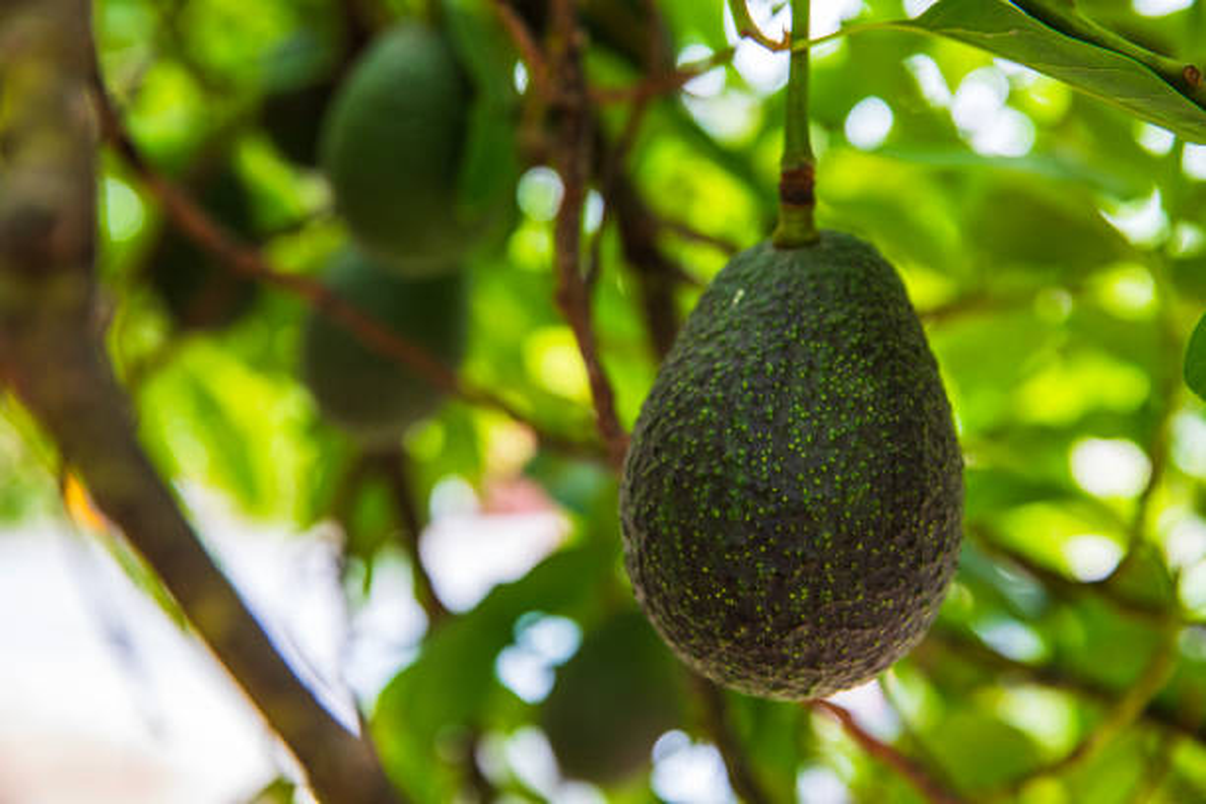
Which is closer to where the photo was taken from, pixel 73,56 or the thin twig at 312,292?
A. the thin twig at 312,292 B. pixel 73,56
B.
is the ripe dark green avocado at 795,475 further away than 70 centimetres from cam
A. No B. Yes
A.
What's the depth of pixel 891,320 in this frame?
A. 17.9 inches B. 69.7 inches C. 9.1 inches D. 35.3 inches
A.
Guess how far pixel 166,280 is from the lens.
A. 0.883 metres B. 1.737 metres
A.
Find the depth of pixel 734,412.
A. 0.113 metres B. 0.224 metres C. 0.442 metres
C.
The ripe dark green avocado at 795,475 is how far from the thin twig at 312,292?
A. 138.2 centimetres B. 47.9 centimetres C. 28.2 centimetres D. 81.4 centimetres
C.
